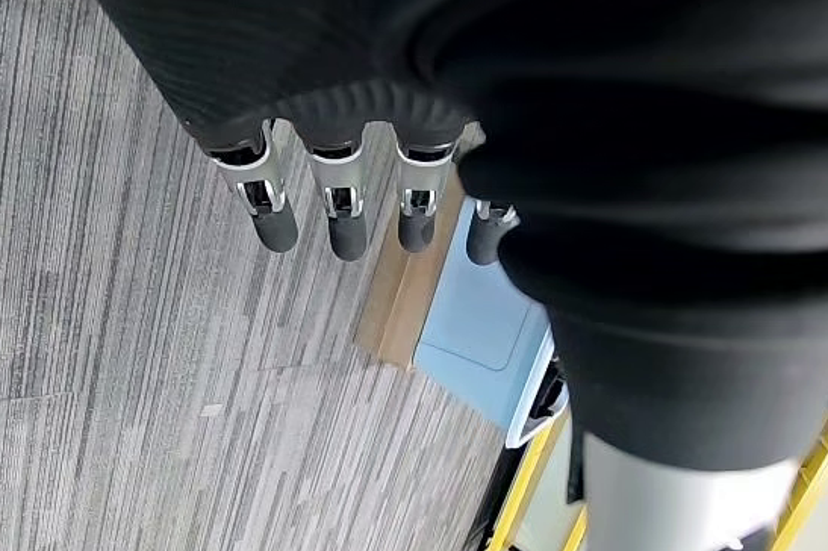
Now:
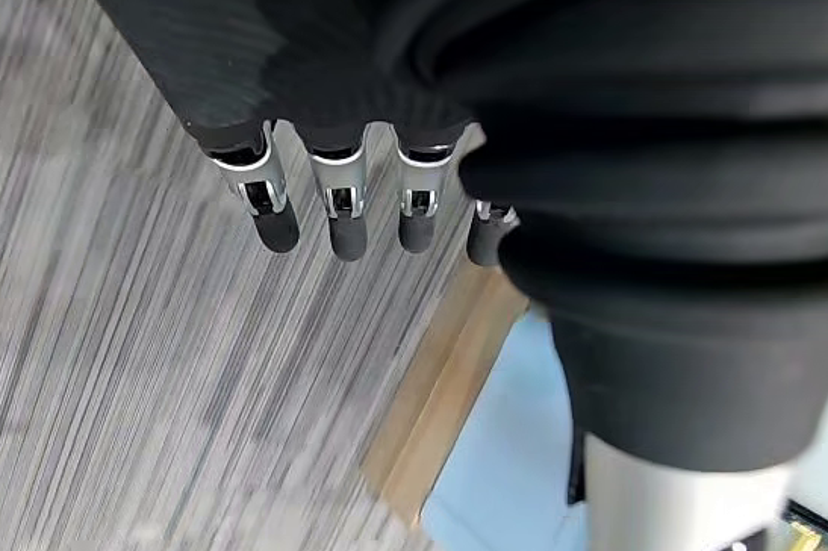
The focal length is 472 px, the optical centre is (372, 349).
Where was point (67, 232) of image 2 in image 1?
[137, 155]
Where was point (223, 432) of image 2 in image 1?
[257, 322]
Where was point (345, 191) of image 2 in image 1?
on the gripper
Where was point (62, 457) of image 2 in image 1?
[150, 353]
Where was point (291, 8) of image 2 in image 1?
on the gripper
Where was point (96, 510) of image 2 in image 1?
[176, 396]
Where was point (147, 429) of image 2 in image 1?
[206, 322]
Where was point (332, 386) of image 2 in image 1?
[329, 277]
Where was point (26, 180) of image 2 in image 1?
[104, 112]
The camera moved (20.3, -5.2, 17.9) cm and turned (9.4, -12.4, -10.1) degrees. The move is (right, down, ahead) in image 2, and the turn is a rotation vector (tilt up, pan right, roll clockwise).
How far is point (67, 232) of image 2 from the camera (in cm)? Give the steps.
Same point in image 1: (137, 155)
Lens distortion: small
Corrected for the turn = (137, 155) rotated by (-9.4, 12.4, 10.1) degrees = (288, 226)
Shift in x = 288 − 67 = 221 px
Pixels from centre = 288 − 372 = -84 px
Depth = (focal length × move right − pixels from centre × move ahead) / shift = (472 × 20.3 − (-84) × 17.9) / 221 = (9581.6 − (-1503.6)) / 221 = 11085.2 / 221 = 50.2 cm
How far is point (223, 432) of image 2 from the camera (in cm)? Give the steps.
Same point in image 1: (257, 322)
Lens distortion: small
Corrected for the turn = (257, 322) rotated by (-9.4, 12.4, 10.1) degrees = (361, 389)
Shift in x = 361 − 223 = 138 px
Pixels from centre = 361 − 372 = -11 px
Depth = (focal length × move right − pixels from centre × move ahead) / shift = (472 × 20.3 − (-11) × 17.9) / 138 = (9581.6 − (-196.9)) / 138 = 9778.5 / 138 = 70.9 cm
